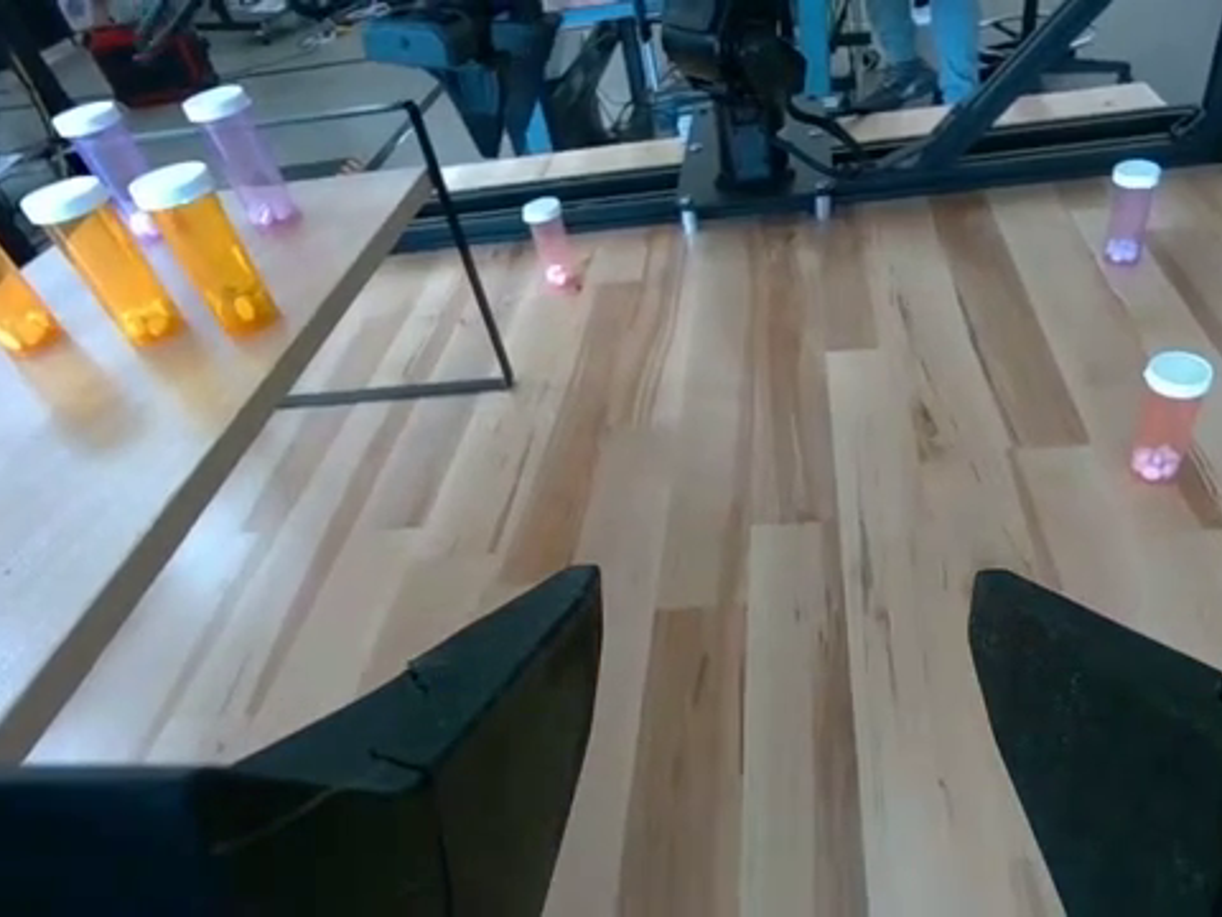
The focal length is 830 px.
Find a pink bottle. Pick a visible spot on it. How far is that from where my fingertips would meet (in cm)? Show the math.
Where the fingertips would meet: pixel (804, 609), depth ≈ 11.0 cm
Pink bottle: pixel (1139, 174), depth ≈ 50.6 cm
Forward = object depth − fingertip depth = 50.6 − 11.0 = 39.6 cm
Right of the fingertips ≈ 24.4 cm
Down from the fingertips ≈ -19.9 cm
Distance = √(forward² + right² + down²) = √(39.6² + 24.4² + (-19.9)²) = 50.6 cm
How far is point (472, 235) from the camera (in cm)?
70.1
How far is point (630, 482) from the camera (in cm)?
45.5
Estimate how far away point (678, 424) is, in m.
0.48
